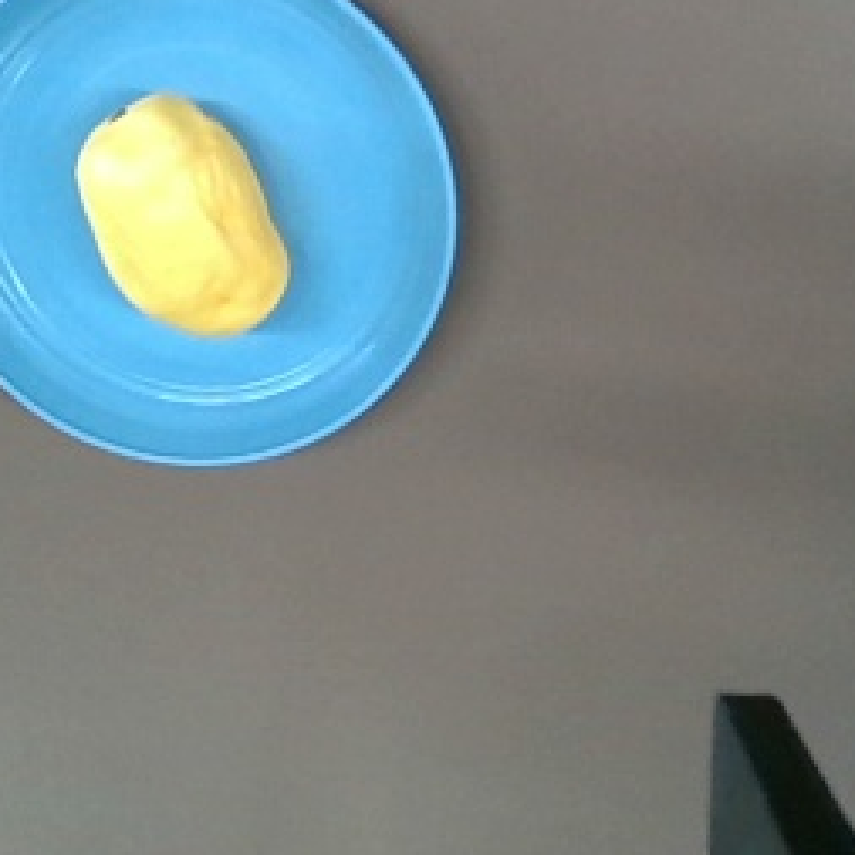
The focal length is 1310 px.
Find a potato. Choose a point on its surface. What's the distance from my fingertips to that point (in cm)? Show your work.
Where the fingertips would meet: pixel (341, 721), depth ≈ 16.4 cm
Potato: pixel (184, 214), depth ≈ 44.3 cm
Ahead = object depth − fingertip depth = 44.3 − 16.4 = 27.9 cm
Right of the fingertips ≈ -7.1 cm
Down from the fingertips ≈ -7.0 cm
Distance = √(ahead² + right² + down²) = √(27.9² + (-7.1)² + (-7.0)²) = 29.6 cm
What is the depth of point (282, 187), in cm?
48.6
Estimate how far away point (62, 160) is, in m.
0.487
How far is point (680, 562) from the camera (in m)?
0.527
